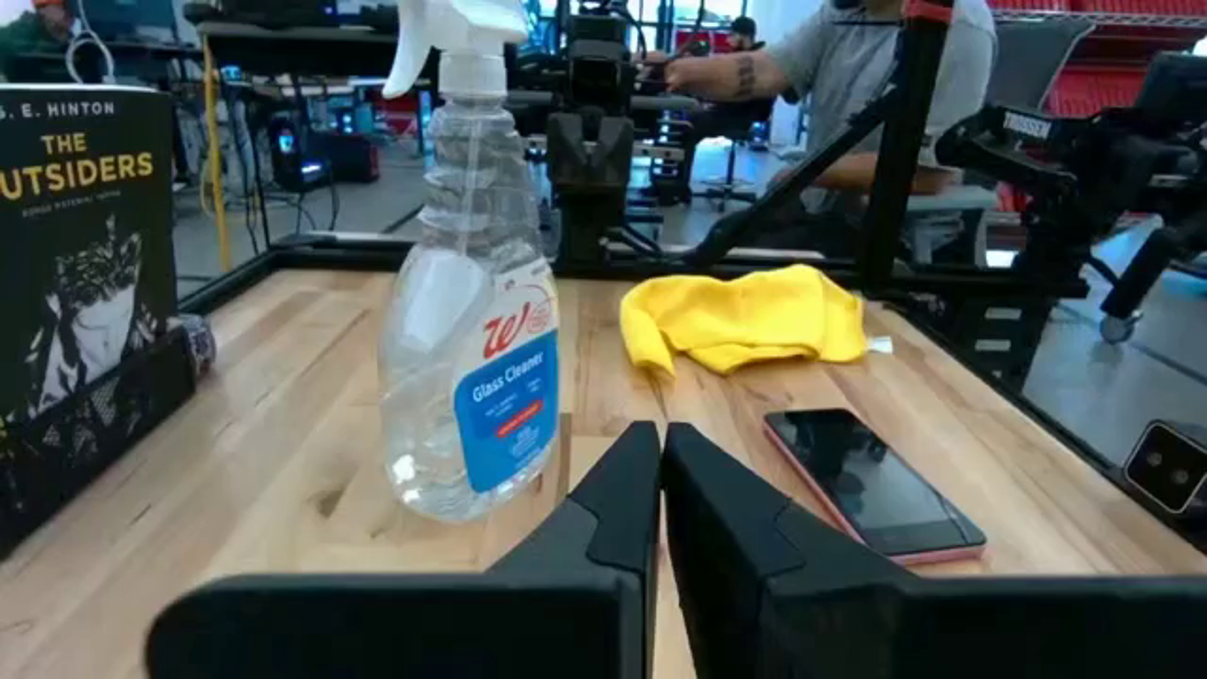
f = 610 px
Prompt: Relative to the bottle, is the cloth at (x=777, y=314) farther from or closer to the camera?
A. closer B. farther
Response: B.

Prompt: Should the phone go down or up in the frame in order to reach the bottle?
A. down B. up
Response: B.

Prompt: With the phone as the fixed target, is the cloth at (x=777, y=314) moved down or up in the image?
A. down B. up
Response: A.

Prompt: Would getting the phone to the cloth at (x=777, y=314) involve moving it closer to the camera or farther from the camera?
A. closer B. farther
Response: B.

